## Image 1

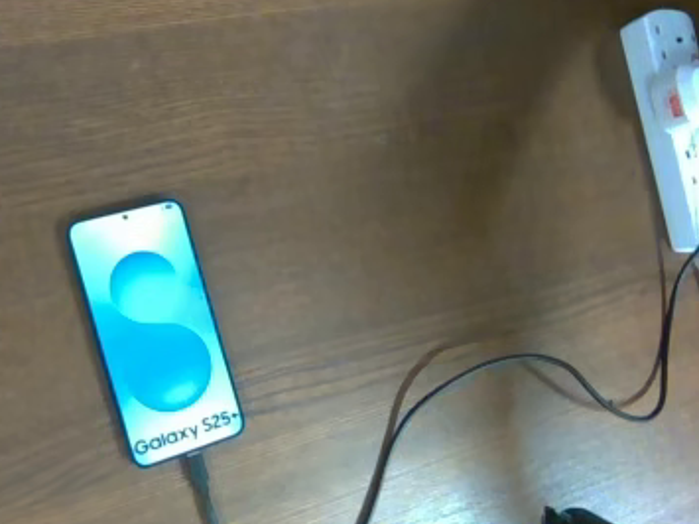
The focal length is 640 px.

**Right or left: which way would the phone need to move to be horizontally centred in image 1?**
right

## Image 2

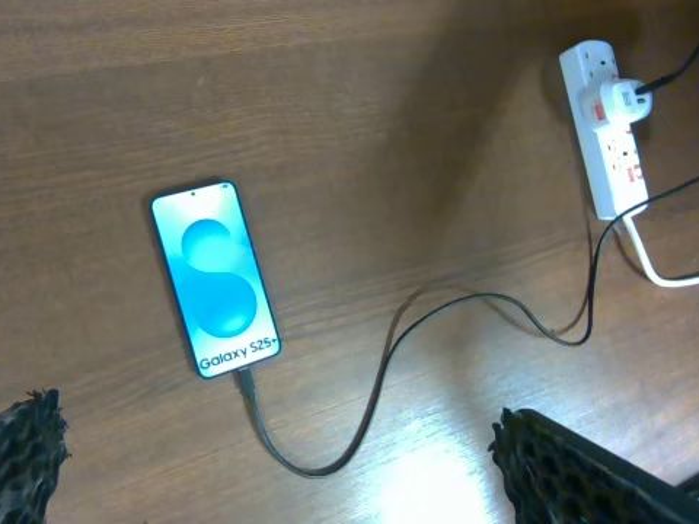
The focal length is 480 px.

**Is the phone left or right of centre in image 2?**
left

